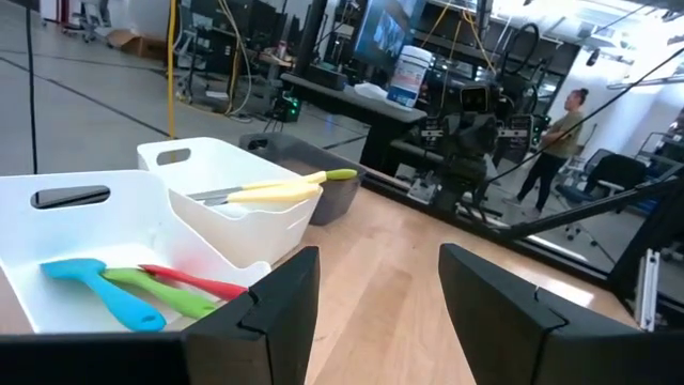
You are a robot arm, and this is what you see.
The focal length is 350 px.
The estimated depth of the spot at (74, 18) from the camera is 186.3 inches.
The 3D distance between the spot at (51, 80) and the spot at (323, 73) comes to 146.2 inches.
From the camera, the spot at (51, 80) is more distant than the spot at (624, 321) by 112.1 inches.
